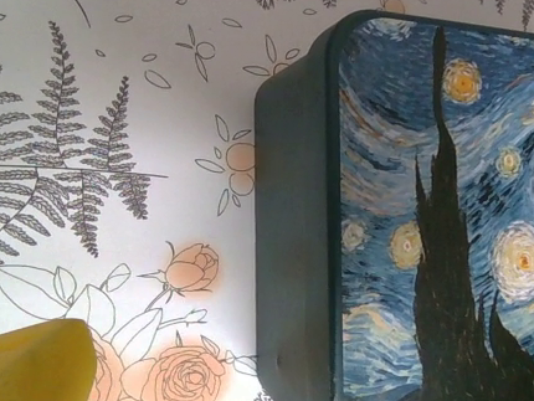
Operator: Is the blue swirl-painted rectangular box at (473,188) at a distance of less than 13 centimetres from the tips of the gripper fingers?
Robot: Yes
